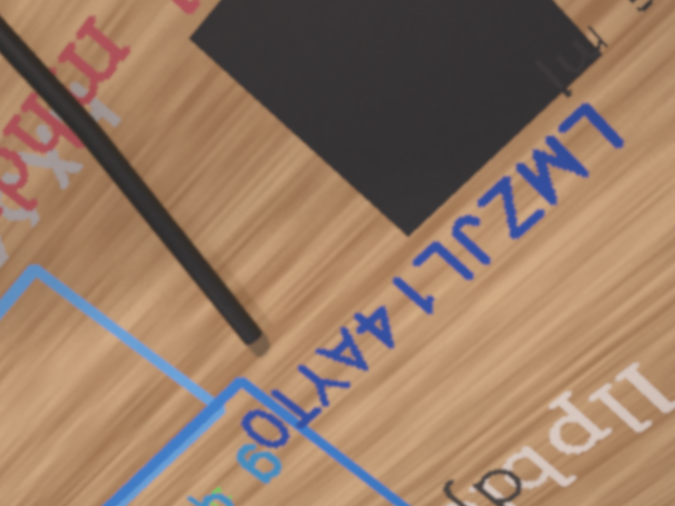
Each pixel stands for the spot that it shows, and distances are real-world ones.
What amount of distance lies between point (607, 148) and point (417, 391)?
7.8 cm

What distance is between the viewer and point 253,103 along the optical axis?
16.4 centimetres

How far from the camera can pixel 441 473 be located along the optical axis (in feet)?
0.675

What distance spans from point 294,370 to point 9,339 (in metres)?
0.076

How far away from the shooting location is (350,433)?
0.200 m

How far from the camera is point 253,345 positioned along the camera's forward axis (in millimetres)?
189

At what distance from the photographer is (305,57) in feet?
0.526

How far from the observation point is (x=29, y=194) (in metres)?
0.173

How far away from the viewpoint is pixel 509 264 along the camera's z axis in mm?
180

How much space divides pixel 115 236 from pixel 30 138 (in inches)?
1.19

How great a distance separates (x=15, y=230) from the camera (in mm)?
177

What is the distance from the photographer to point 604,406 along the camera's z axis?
19.6 centimetres

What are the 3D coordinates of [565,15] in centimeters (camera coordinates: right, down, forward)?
(4.9, -5.1, 15.7)

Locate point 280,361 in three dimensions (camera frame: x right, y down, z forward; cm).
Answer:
(-1.5, 2.9, 19.1)

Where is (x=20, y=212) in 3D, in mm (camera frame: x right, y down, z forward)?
(-78, -10, 175)
